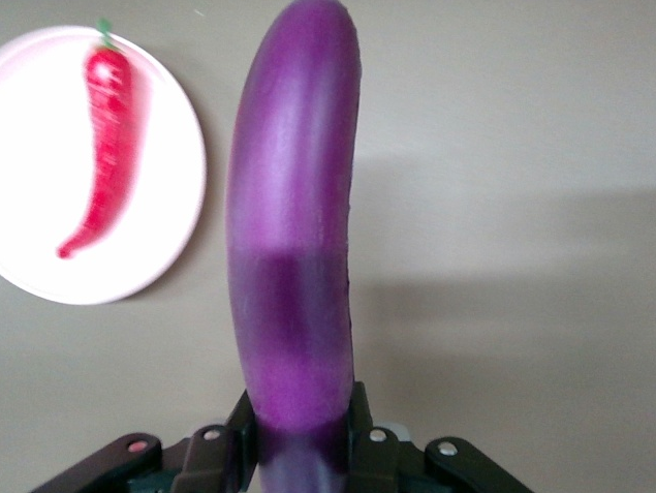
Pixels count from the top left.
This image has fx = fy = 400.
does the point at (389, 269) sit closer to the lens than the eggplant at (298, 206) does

no

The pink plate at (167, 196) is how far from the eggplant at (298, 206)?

24.2 centimetres

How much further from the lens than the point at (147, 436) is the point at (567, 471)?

16.7 centimetres

